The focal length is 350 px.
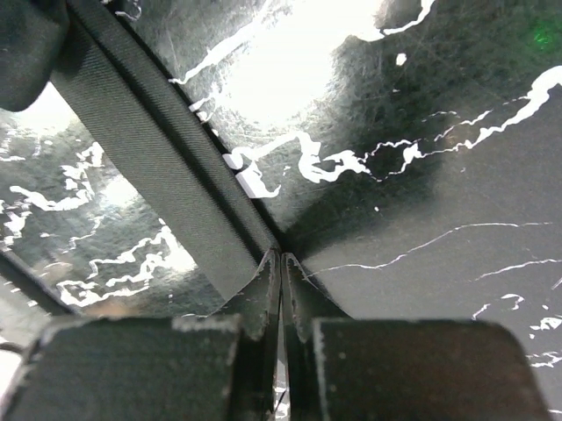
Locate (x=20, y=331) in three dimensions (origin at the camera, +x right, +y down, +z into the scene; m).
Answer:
(-0.248, 0.111, 0.320)

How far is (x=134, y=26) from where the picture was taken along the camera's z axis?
109 mm

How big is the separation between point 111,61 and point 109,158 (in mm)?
47

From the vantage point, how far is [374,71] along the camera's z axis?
0.314 ft

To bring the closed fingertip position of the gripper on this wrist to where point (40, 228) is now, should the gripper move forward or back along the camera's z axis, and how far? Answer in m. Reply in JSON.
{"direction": "forward", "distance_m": 0.052}

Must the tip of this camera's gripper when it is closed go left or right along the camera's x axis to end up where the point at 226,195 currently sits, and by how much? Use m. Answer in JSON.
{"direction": "left", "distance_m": 0.021}

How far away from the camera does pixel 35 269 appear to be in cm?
23.5

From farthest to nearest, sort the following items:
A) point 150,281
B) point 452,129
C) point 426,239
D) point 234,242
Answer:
point 150,281 → point 234,242 → point 426,239 → point 452,129

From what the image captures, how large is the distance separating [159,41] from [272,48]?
0.127ft

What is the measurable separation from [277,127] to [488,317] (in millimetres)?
111

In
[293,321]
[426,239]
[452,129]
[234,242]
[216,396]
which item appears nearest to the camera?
[216,396]

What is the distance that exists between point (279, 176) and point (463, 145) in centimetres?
6.1

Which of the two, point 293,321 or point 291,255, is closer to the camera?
point 293,321

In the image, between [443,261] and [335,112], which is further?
[443,261]

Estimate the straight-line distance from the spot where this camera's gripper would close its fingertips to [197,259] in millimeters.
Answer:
44

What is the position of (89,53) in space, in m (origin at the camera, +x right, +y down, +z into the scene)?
(-0.065, -0.053, 0.113)

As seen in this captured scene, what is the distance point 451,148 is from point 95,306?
244 millimetres

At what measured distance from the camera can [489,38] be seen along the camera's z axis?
0.273 feet

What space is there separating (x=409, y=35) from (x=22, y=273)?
0.286 m

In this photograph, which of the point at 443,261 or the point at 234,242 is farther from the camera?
the point at 234,242

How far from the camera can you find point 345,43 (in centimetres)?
9.4

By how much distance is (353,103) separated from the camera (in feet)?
0.338

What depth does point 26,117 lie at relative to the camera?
14.9cm

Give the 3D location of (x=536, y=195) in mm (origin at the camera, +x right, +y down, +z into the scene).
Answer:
(76, -6, 102)

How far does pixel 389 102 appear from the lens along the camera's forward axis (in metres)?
0.099

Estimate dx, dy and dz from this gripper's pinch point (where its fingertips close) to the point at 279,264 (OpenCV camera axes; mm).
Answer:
(0, 0, -14)

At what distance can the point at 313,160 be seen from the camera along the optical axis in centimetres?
11.9
